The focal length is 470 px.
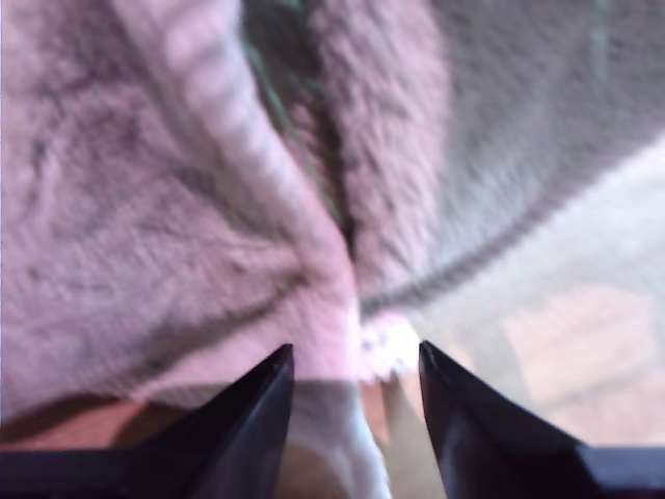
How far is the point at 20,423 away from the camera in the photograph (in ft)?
0.477

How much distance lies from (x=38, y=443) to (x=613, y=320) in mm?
228

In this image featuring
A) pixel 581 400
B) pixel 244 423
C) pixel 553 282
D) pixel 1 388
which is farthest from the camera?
pixel 553 282

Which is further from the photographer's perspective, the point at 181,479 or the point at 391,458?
the point at 391,458

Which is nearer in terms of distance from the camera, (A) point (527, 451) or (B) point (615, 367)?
(A) point (527, 451)

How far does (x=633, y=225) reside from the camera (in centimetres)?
26.1

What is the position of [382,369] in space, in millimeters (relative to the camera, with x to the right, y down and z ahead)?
(16, 43, 177)

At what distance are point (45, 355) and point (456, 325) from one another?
0.151 m

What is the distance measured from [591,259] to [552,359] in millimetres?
71

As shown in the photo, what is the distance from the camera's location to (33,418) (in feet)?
0.482

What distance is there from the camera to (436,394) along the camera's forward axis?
0.111 meters

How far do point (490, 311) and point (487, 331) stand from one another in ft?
0.036

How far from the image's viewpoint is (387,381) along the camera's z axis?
17.5cm

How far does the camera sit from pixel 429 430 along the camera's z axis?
120mm

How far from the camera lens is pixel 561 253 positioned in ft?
0.776

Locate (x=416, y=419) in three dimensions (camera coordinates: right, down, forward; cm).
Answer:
(2.7, 5.8, 16.7)

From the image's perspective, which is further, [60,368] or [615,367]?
[615,367]

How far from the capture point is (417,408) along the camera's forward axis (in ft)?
0.558

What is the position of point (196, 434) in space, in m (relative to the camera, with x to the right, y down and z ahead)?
(-0.026, 0.032, 0.085)

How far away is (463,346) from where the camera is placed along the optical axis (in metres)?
0.191

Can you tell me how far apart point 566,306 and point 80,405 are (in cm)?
19.8

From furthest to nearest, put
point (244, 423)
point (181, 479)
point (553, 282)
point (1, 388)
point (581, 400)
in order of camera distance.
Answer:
point (553, 282) > point (581, 400) > point (1, 388) > point (244, 423) > point (181, 479)
